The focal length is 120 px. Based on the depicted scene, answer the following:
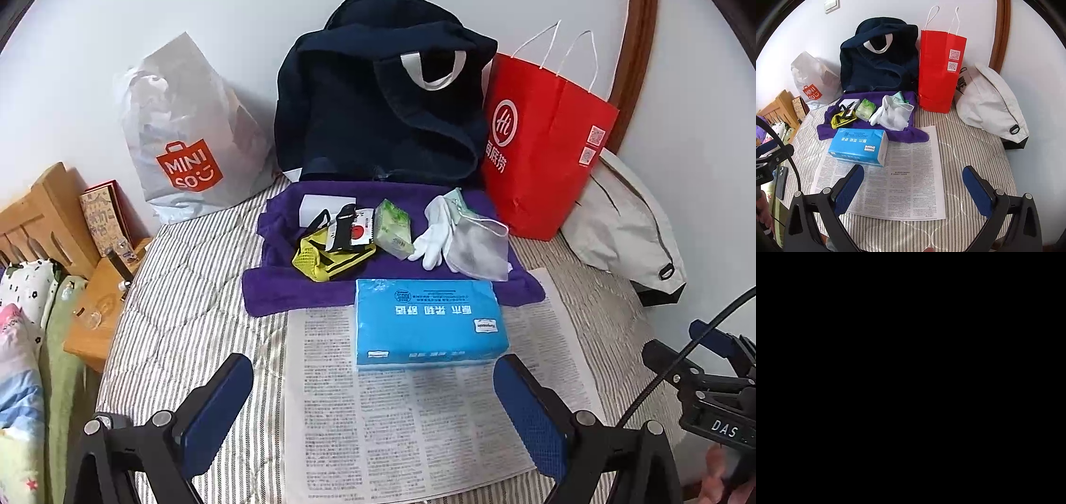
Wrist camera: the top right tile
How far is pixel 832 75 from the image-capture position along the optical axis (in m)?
0.438

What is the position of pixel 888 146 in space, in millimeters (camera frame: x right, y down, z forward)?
(-72, 43, 340)

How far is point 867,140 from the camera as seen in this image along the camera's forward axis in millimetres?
280

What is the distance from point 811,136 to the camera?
0.365 metres

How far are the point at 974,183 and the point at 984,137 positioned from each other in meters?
0.338

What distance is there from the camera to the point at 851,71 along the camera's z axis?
47.3cm

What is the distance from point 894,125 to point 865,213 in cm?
26.2

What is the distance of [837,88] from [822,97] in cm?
9.7

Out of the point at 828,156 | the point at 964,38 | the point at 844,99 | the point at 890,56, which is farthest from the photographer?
the point at 844,99

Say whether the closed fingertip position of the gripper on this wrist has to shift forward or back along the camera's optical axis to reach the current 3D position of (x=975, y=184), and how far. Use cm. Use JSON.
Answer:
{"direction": "back", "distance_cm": 5.0}

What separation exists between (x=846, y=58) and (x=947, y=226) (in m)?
0.712

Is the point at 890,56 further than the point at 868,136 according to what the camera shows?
Yes

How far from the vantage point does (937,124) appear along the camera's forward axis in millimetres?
394

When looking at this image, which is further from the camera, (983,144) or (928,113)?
(928,113)

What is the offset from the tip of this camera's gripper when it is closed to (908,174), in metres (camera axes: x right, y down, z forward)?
(-0.013, 0.070, 0.158)

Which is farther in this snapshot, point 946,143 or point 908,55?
point 908,55

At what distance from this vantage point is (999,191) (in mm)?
61

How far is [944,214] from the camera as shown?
0.215 m

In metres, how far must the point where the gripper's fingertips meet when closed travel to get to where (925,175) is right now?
0.172

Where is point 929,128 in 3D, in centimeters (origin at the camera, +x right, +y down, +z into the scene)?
(5.1, -1.2, 37.5)

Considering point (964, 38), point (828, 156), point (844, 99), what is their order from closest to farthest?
point (964, 38) < point (828, 156) < point (844, 99)

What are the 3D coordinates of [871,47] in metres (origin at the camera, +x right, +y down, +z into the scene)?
(-0.144, -0.288, 0.316)

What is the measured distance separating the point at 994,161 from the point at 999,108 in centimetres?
16.2

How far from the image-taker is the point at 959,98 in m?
0.397

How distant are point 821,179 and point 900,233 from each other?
0.881 feet

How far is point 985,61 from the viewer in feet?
1.530

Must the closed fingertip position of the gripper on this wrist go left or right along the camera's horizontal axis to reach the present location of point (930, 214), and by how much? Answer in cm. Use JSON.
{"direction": "right", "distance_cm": 3.7}
